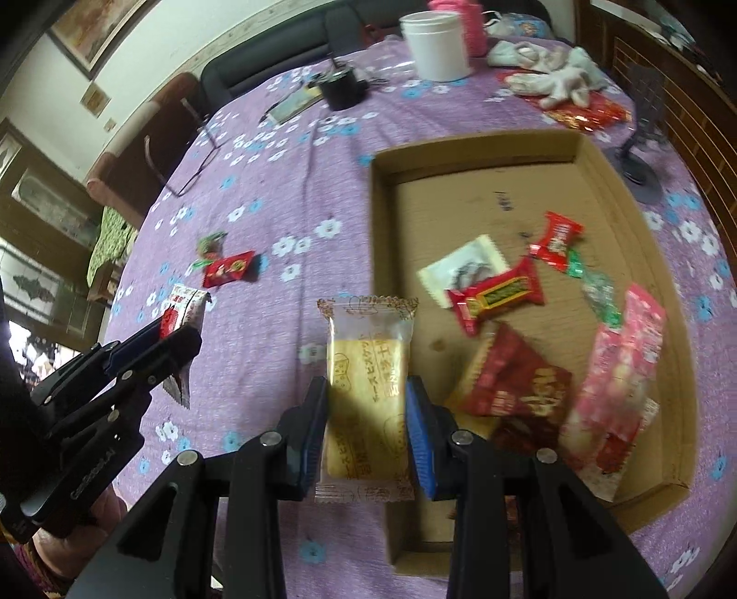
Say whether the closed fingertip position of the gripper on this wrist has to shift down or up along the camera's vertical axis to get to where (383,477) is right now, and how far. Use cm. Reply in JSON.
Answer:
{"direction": "down", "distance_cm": 3.6}

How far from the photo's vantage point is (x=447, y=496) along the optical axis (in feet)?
0.21

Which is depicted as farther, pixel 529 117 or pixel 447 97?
pixel 447 97

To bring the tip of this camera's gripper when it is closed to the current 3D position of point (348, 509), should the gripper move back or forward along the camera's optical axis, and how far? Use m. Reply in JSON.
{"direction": "forward", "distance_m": 0.030}

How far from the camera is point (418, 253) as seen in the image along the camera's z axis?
0.21m

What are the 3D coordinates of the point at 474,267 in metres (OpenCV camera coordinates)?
(0.071, -0.027, 0.175)

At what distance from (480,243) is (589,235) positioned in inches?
3.93

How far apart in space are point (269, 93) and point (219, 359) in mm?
578

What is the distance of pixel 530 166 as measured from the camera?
0.21 metres

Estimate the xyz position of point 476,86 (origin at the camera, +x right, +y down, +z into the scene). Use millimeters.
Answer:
(149, -300, 270)

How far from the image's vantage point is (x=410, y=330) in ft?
0.41

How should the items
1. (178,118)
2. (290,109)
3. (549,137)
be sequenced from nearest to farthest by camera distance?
1. (549,137)
2. (290,109)
3. (178,118)

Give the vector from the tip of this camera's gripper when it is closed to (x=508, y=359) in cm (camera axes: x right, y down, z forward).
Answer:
(7.1, -1.1, 0.1)

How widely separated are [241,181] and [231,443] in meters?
0.33

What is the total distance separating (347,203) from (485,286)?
0.15 meters

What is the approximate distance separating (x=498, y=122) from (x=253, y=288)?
0.32 meters

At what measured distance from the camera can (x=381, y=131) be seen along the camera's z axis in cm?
28.2

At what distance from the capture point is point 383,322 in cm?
12.4

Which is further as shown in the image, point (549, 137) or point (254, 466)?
point (549, 137)

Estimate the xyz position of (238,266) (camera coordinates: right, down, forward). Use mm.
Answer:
(-127, -43, 260)

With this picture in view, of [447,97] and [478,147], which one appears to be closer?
[478,147]

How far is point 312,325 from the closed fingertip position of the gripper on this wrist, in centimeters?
10.7

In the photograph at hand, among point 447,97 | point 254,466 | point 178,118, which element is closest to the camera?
point 254,466

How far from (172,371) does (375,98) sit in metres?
0.40

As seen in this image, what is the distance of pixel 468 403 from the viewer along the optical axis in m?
0.13

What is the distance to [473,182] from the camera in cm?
21.9

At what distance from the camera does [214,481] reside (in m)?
0.06
